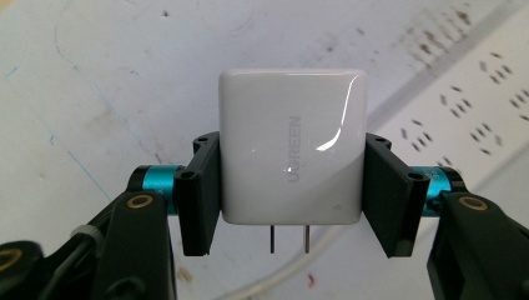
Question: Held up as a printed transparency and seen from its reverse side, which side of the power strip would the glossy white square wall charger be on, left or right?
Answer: Right

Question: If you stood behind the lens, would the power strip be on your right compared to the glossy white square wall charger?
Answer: Yes

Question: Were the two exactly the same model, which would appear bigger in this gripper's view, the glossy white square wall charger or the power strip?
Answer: The glossy white square wall charger

